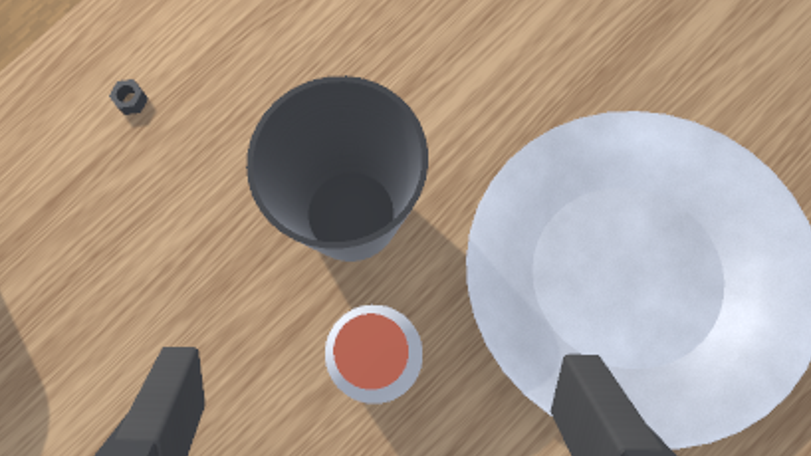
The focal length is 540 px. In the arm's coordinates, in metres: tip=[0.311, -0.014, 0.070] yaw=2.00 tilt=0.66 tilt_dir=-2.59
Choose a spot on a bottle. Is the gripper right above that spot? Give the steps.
Bottle: pixel (373, 353)
Where the gripper would land if lowered vertically: (383, 377)
Offset right in the picture ≈ -0.003 m
Offset up in the picture ≈ 0.009 m
Picture right, in the arm's axes = (cos(yaw), sin(yaw)) = (cos(2.00), sin(2.00)) = (-0.416, 0.909)
Picture up, in the arm's axes = (-sin(yaw), cos(yaw)) = (-0.909, -0.416)
Move = offset right × picture right + offset up × picture up = -0.003 × (-0.416, 0.909) + 0.009 × (-0.909, -0.416) = (-0.007, -0.006) m
Target = tip + move = (0.311, -0.014) + (-0.007, -0.006) = (0.304, -0.020) m
Length of the move = √((-0.007)² + (-0.006)²) = 0.009 m
Lined up (within 0.02 m)? 0.009 < 0.02, so yes
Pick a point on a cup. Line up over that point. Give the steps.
Cup: pixel (338, 165)
Where the gripper would land if lowered vertically: (383, 377)
Offset right in the picture ≈ -0.030 m
Offset up in the picture ≈ 0.122 m
Picture right, in the arm's axes = (cos(yaw), sin(yaw)) = (cos(2.00), sin(2.00)) = (-0.416, 0.909)
Picture up, in the arm's axes = (-sin(yaw), cos(yaw)) = (-0.909, -0.416)
Move = offset right × picture right + offset up × picture up = -0.030 × (-0.416, 0.909) + 0.122 × (-0.909, -0.416) = (-0.098, -0.078) m
Target = tip + move = (0.311, -0.014) + (-0.098, -0.078) = (0.213, -0.092) m
Length of the move = √((-0.098)² + (-0.078)²) = 0.125 m
Lined up before moving (within 0.02 m)? 0.125 ≥ 0.02, so no
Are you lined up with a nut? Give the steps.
Nut: pixel (123, 92)
Where the gripper would land if lowered vertically: (383, 377)
Offset right in the picture ≈ -0.175 m
Offset up in the picture ≈ 0.180 m
Picture right, in the arm's axes = (cos(yaw), sin(yaw)) = (cos(2.00), sin(2.00)) = (-0.416, 0.909)
Picture up, in the arm's axes = (-sin(yaw), cos(yaw)) = (-0.909, -0.416)
Move = offset right × picture right + offset up × picture up = -0.175 × (-0.416, 0.909) + 0.180 × (-0.909, -0.416) = (-0.091, -0.234) m
Target = tip + move = (0.311, -0.014) + (-0.091, -0.234) = (0.220, -0.248) m
Length of the move = √((-0.091)² + (-0.234)²) = 0.251 m
Lined up (within 0.02 m)? 0.251 ≥ 0.02, so no
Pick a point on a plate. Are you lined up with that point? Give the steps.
Plate: pixel (649, 272)
Where the gripper would land if lowered vertically: (383, 377)
Offset right in the picture ≈ 0.149 m
Offset up in the picture ≈ 0.061 m
Picture right, in the arm's axes = (cos(yaw), sin(yaw)) = (cos(2.00), sin(2.00)) = (-0.416, 0.909)
Picture up, in the arm's axes = (-sin(yaw), cos(yaw)) = (-0.909, -0.416)
Move = offset right × picture right + offset up × picture up = 0.149 × (-0.416, 0.909) + 0.061 × (-0.909, -0.416) = (-0.117, 0.110) m
Target = tip + move = (0.311, -0.014) + (-0.117, 0.110) = (0.194, 0.096) m
Length of the move = √((-0.117)² + 0.110²) = 0.161 m
Lined up (within 0.02 m)? 0.161 ≥ 0.02, so no
